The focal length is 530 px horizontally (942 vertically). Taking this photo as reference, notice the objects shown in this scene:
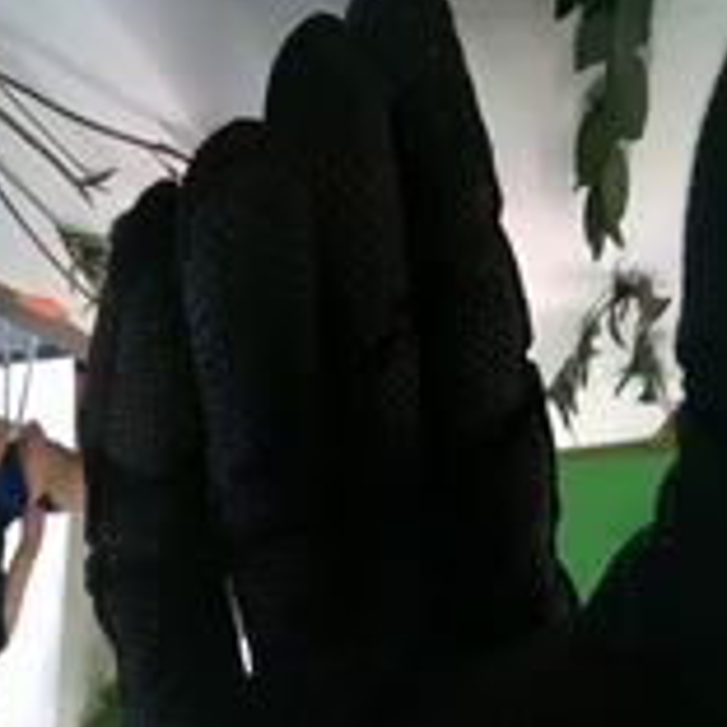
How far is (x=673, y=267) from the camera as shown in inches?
7.87

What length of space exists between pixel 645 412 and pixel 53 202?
353 millimetres

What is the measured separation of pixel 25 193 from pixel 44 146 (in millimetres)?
24

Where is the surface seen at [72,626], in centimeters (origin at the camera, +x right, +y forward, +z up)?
(-151.6, 279.8, -77.4)

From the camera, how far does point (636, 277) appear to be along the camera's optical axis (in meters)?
0.205

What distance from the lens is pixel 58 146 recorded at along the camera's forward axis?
15.2 cm

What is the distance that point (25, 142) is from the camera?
0.492ft

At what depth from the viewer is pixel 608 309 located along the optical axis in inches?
9.07

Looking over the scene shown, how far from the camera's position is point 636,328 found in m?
0.242

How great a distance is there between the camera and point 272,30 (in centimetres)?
11.9

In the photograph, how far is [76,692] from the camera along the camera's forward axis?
2.779 meters

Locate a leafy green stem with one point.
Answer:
(612, 62)

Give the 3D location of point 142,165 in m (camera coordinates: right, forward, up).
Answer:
(-0.065, 0.157, 0.033)

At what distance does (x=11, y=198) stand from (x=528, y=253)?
0.174 m
